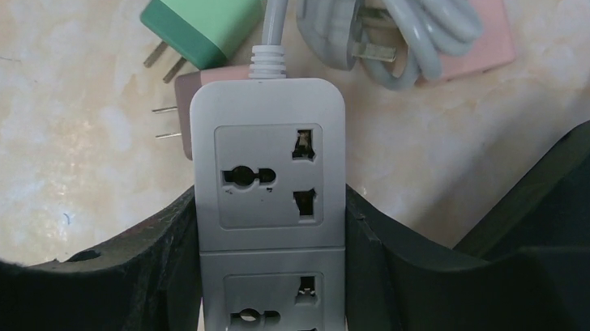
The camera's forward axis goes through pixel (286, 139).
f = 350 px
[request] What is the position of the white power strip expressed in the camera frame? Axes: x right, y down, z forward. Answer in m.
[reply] (-0.006, -0.005, 0.113)
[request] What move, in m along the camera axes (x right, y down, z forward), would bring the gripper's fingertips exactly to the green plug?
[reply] (-0.035, -0.078, 0.013)
